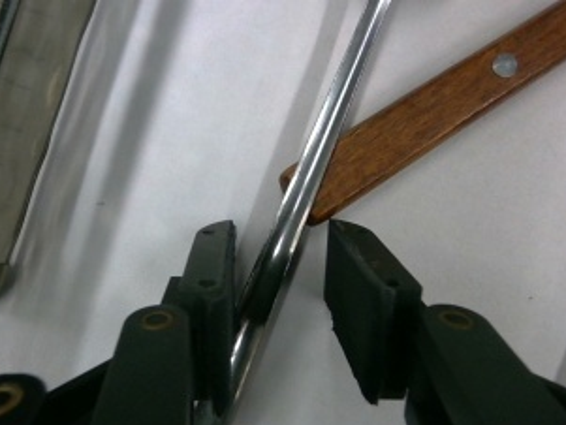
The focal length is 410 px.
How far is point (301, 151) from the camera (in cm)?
11.1
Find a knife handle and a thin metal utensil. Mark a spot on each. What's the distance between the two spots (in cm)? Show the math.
Knife handle: at (410, 126), depth ≈ 10.1 cm
Thin metal utensil: at (258, 305), depth ≈ 9.1 cm
Gap in the image plane ≈ 5.7 cm
Depth gap = 10.1 - 9.1 = 1.0 cm
Total distance = sqrt(gap in the image plane^2 + depth gap^2) = sqrt(5.7^2 + 1.0^2) = 5.8 cm
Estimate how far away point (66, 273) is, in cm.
11.1
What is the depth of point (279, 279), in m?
0.091
